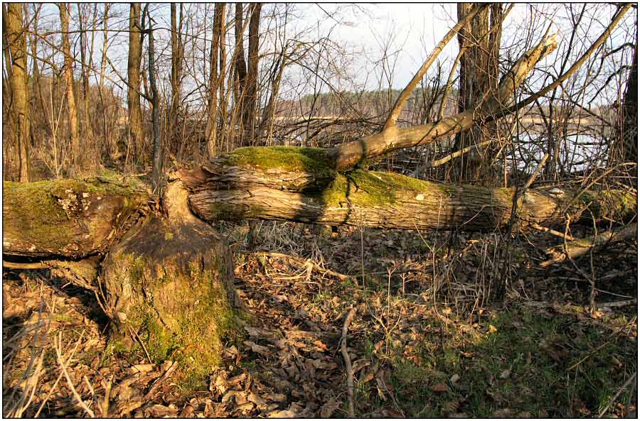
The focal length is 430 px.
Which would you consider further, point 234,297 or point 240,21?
point 240,21

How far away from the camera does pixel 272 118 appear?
6.54 meters

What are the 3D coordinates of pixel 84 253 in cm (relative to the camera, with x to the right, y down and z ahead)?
(-186, 34, 341)

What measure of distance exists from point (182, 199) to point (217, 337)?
1.18m

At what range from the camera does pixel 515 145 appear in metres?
5.25

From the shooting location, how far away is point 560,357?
342 centimetres

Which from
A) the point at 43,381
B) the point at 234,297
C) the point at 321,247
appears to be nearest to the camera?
the point at 43,381

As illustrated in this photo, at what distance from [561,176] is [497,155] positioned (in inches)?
57.0

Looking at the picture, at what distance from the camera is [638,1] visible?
13.1 feet

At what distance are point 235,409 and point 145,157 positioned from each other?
7.57 meters

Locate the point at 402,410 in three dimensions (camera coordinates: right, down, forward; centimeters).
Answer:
(56, 136, 293)

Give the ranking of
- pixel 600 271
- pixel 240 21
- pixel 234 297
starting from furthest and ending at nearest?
1. pixel 240 21
2. pixel 600 271
3. pixel 234 297

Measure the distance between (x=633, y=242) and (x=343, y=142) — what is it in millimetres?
4069

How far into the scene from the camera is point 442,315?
394cm

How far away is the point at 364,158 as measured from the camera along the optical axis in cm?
418

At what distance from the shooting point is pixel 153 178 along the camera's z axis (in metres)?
5.36

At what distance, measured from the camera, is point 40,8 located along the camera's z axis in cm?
905

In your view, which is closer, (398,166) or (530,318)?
(530,318)

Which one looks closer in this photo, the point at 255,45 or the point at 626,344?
the point at 626,344

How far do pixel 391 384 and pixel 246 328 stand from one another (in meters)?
1.25

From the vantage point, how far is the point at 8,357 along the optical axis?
313 cm

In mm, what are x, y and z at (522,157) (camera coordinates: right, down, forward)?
(2176, -574, 4645)

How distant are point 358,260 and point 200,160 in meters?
2.77
